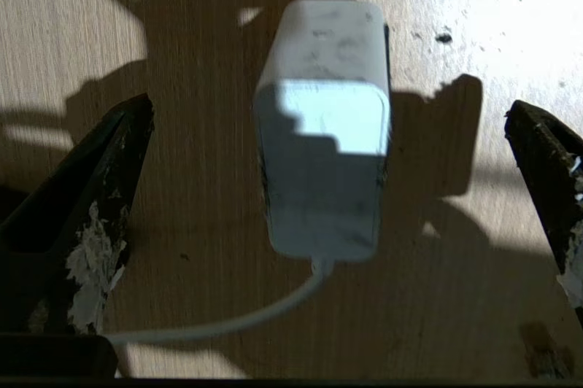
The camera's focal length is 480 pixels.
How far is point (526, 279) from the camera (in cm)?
17.4
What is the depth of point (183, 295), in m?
0.202
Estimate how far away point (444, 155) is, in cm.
16.4
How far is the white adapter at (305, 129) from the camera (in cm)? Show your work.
Real size ≈ 3.1 cm
Endpoints: (257, 129), (388, 129)
Size in the image = 388 − 257 = 131 px
Distance = focal length × real size / size in the image = 480 × 3.1 / 131 = 11.4 cm
